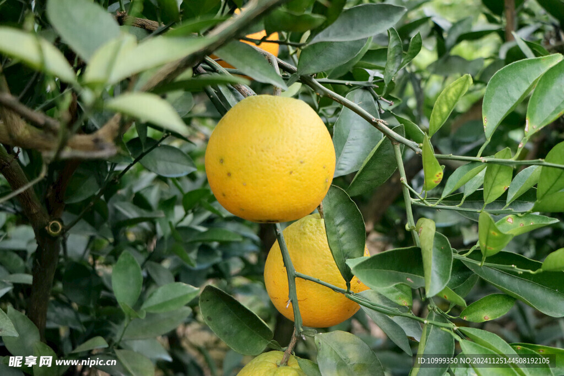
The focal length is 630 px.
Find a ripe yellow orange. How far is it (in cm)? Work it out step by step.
Pixel: (270, 159)
Edge pixels: (212, 191), (326, 129)
Span in the image = √((326 - 212)² + (191 - 129)²) = 130 px
Physical span ≈ 8.0 cm
Depth = focal length · physical span / span in the image = 630 · 8.0 / 130 = 38.8 cm
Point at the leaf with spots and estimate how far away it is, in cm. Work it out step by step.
Pixel: (234, 322)
Edge pixels: (201, 294), (264, 348)
Span in the image = √((264 - 201)² + (348 - 294)²) = 83 px
Physical span ≈ 5.8 cm
Depth = focal length · physical span / span in the image = 630 · 5.8 / 83 = 44.0 cm
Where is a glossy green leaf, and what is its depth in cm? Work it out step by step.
Pixel: (137, 55)
Edge pixels: (86, 69), (212, 39)
Span in the image = √((212 - 86)² + (69 - 39)²) = 130 px
Physical span ≈ 5.6 cm
Depth = focal length · physical span / span in the image = 630 · 5.6 / 130 = 27.1 cm
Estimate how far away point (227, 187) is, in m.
0.393
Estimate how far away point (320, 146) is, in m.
0.399
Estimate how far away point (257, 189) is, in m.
0.386
